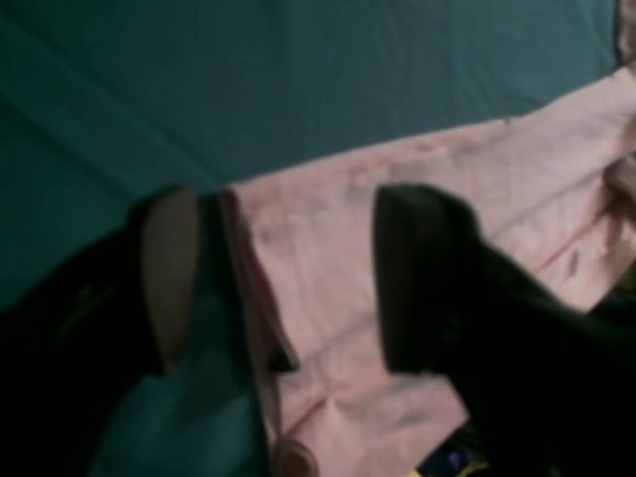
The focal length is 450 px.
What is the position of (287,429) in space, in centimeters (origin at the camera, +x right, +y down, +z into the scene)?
(-1.6, 9.6, 22.1)

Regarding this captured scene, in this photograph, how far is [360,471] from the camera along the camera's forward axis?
0.829 ft

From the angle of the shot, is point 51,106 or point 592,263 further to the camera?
point 592,263

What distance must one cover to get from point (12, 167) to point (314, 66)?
0.454 ft

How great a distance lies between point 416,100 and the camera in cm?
27.0

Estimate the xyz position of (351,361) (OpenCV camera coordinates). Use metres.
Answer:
(0.018, 0.069, 0.249)

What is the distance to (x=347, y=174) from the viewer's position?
23.7cm

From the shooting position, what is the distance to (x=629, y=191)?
485 mm

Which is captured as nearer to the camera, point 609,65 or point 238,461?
point 238,461

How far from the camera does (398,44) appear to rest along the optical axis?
25.7 cm

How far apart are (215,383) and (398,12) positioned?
8.65 inches

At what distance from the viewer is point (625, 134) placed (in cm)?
47.7

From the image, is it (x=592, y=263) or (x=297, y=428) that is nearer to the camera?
(x=297, y=428)

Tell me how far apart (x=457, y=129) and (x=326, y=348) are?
0.167 meters

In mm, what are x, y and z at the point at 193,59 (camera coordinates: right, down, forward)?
(-50, -72, 179)

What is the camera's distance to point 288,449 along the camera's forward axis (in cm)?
21.8

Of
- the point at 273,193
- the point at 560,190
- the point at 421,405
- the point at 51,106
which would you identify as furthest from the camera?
the point at 560,190

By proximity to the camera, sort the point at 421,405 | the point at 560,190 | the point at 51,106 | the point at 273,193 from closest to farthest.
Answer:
the point at 51,106
the point at 273,193
the point at 421,405
the point at 560,190

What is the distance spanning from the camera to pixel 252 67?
0.197 metres

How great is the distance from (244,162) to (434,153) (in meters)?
0.137

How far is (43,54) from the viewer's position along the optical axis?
14.6 cm

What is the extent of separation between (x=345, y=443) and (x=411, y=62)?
0.220 m

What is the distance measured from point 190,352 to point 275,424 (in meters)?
0.063
